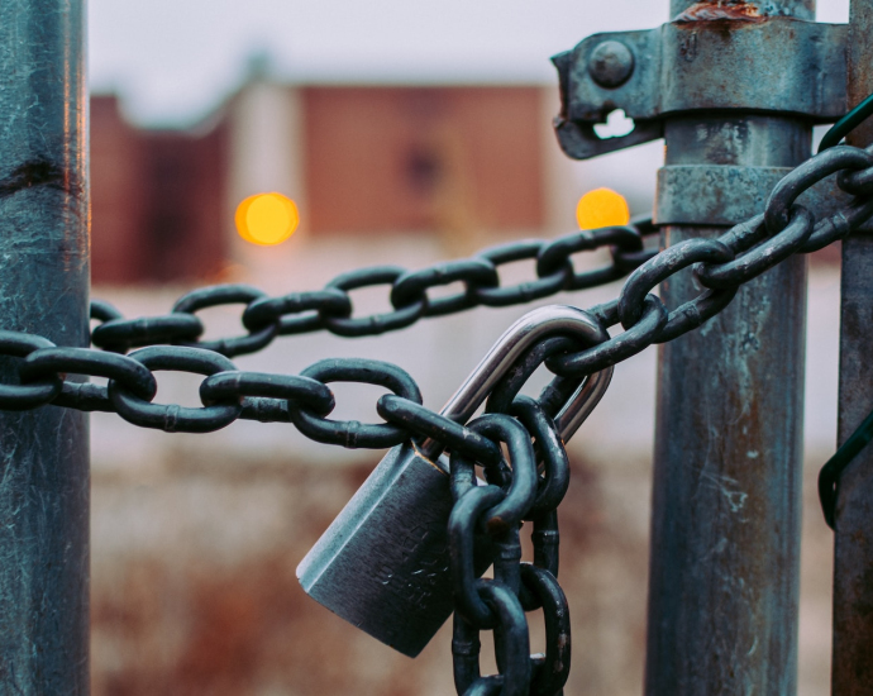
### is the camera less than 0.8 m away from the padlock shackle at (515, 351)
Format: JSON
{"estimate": true}

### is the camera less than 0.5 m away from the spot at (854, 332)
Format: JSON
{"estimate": true}

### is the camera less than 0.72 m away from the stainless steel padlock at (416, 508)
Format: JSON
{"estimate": true}

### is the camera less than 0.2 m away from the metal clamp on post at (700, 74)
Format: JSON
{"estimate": false}

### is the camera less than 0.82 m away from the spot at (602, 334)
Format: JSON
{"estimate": true}

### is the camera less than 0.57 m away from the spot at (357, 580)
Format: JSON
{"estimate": true}

